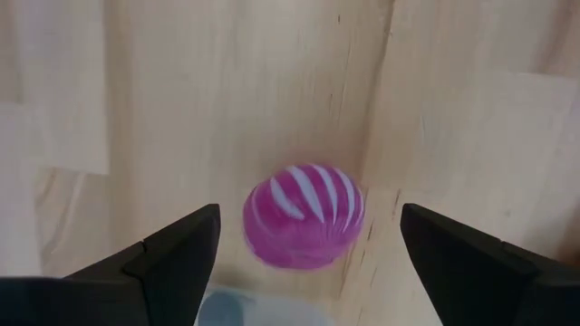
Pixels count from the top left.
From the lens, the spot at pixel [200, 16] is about 5.5in away.
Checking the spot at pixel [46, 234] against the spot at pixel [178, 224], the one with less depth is the spot at pixel [178, 224].
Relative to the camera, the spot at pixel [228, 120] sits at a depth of 6.0in.
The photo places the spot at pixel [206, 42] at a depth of 5.6in.
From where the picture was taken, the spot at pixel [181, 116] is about 6.0in away.
